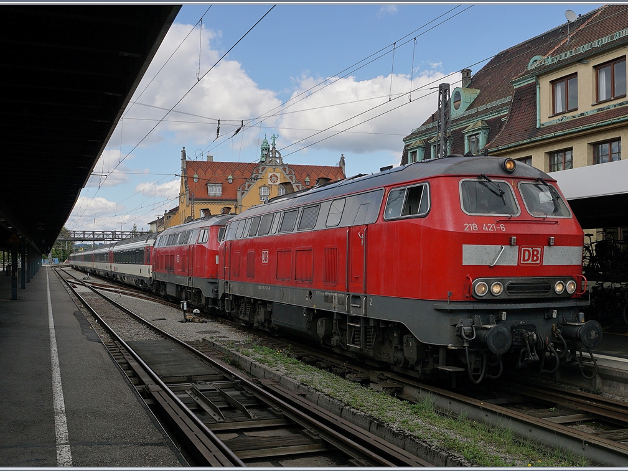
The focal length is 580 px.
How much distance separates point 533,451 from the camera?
6305 mm

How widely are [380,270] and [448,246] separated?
5.17 feet

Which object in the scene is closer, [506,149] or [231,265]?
[231,265]

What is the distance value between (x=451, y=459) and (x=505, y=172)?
15.8 ft

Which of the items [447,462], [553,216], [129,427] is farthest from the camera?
[553,216]

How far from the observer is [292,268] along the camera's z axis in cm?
1310

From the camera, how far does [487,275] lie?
27.6 feet

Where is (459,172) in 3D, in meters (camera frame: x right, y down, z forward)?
(2.20, -0.96, 8.81)

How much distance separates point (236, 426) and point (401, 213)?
407cm

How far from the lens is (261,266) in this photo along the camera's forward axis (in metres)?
15.2

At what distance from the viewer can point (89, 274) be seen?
70758 millimetres

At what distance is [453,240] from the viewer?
8.32 meters

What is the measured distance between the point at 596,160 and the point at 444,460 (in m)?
18.4

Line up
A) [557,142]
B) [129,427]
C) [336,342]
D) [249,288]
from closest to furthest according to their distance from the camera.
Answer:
[129,427] < [336,342] < [249,288] < [557,142]

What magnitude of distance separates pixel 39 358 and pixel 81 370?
6.05 ft

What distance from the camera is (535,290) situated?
28.4 feet

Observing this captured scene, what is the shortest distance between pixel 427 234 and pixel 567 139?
1626 centimetres

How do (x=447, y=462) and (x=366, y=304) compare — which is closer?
(x=447, y=462)

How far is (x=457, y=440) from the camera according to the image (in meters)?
6.51

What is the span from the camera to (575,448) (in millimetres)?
6264

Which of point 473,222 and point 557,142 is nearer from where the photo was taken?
point 473,222

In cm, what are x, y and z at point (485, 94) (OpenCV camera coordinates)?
(910, -748, 3077)

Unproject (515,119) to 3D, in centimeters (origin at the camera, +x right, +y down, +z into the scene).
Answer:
(897, -517, 2593)
